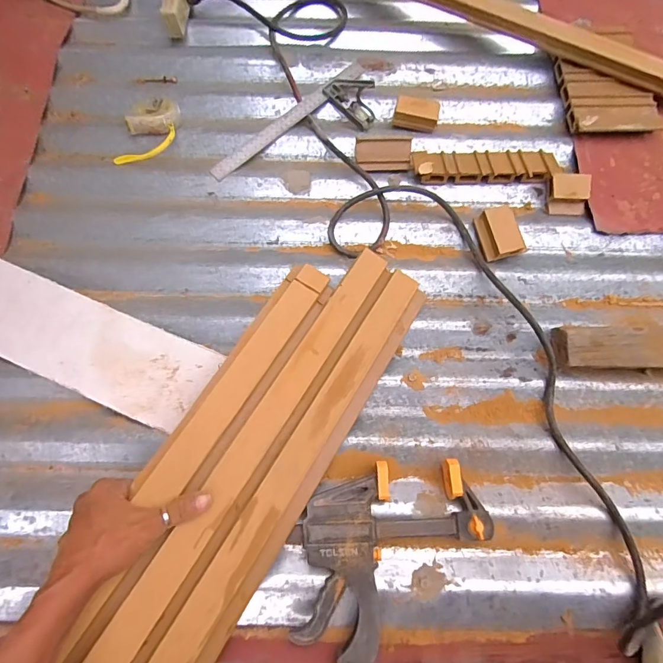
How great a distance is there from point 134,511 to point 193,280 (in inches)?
11.85

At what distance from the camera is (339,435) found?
494 mm

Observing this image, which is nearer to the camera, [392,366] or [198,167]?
[392,366]

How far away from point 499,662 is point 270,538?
271 mm

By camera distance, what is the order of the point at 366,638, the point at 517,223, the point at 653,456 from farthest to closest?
the point at 517,223, the point at 653,456, the point at 366,638

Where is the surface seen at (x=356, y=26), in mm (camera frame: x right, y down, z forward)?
(44, -533, 744)

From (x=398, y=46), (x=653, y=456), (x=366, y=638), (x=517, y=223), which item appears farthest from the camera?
(x=398, y=46)

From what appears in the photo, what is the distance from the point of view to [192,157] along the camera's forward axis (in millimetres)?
643

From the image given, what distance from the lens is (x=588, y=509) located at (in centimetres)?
49.2

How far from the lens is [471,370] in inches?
21.75

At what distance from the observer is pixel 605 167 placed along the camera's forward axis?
0.64 m

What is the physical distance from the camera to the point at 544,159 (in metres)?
0.64

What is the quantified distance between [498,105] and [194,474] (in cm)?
70.4

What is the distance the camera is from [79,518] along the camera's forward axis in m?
0.39

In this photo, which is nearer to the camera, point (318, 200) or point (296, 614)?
point (296, 614)

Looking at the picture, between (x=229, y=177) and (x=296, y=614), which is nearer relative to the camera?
(x=296, y=614)

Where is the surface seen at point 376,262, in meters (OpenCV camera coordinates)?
(0.059, -0.090, 0.553)

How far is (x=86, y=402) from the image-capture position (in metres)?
0.52

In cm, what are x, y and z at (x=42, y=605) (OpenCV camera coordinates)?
(-22.0, 20.9, 32.4)

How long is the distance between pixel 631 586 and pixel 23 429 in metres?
0.72

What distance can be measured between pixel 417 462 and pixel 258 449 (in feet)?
0.63

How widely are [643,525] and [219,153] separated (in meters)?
0.73

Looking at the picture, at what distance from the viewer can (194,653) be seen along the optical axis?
40.3 cm
